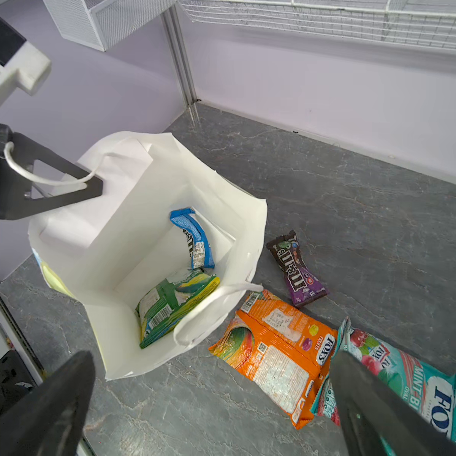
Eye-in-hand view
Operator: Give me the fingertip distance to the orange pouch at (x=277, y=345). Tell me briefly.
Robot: The gap from the gripper tips to the orange pouch at (x=277, y=345) is around 31.1 cm.
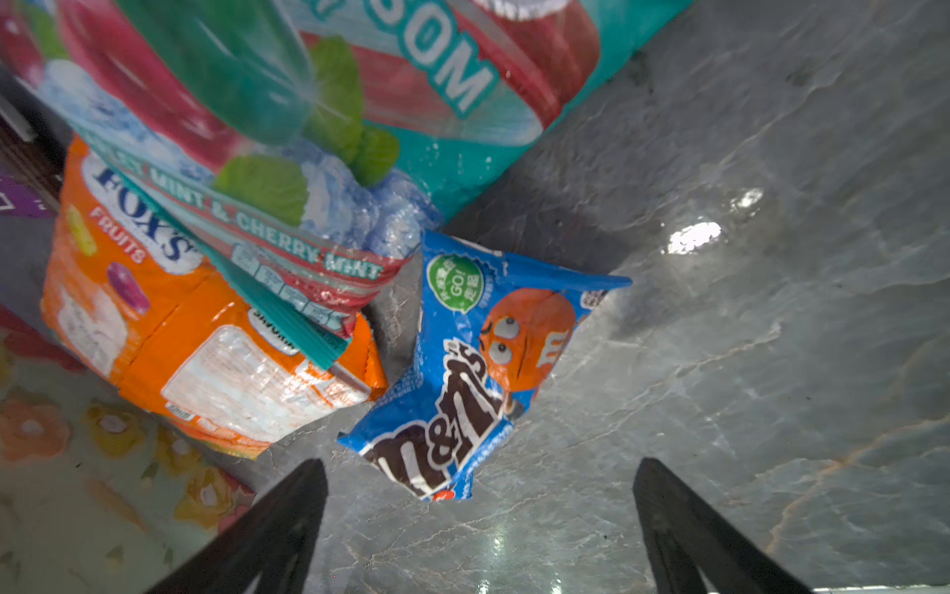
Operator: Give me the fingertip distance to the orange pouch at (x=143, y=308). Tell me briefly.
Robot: The gap from the gripper tips to the orange pouch at (x=143, y=308) is around 13.2 cm.
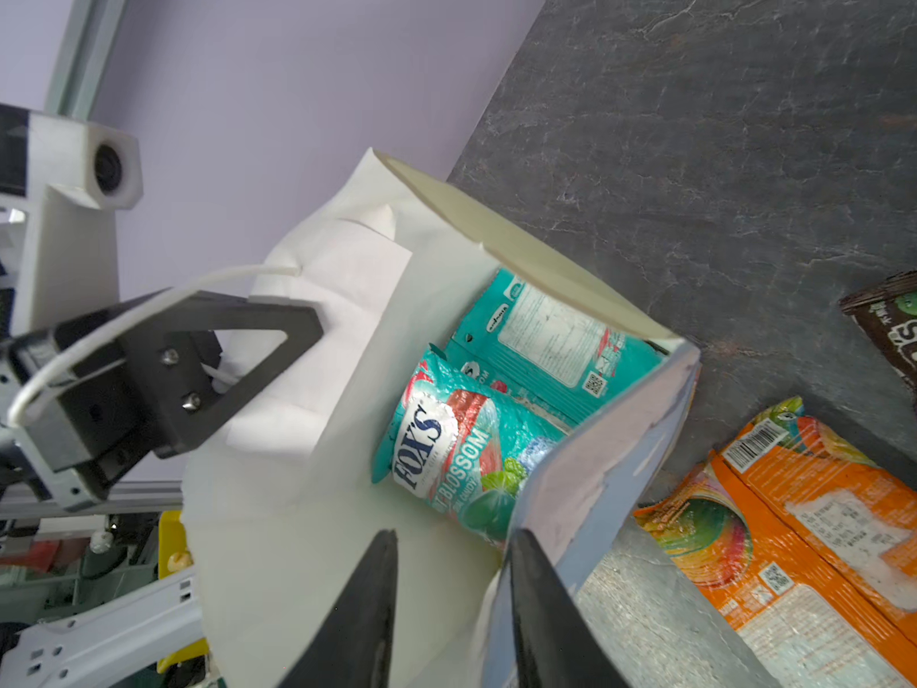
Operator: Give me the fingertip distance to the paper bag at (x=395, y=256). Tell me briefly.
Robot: The gap from the gripper tips to the paper bag at (x=395, y=256) is around 12.7 cm.
